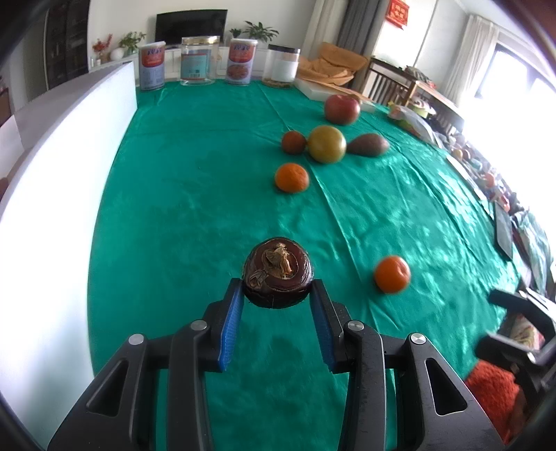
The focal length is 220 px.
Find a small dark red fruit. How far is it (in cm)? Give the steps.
Location: (293, 142)
Opposite edges: (280, 142), (306, 142)
Size in pixels = 306 - 280 = 26 px
Actual size ~ 3.2 cm
Distance from the camera = focal length * actual size / size in pixels = 220 * 3.2 / 26 = 27.1 cm
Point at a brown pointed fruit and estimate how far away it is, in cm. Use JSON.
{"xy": [368, 144], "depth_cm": 28.8}
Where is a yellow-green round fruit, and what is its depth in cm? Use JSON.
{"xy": [326, 144], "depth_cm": 23.8}
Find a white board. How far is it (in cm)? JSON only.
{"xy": [313, 88], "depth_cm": 43.3}
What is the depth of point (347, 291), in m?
0.160
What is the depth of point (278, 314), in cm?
14.0
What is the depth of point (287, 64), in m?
0.411
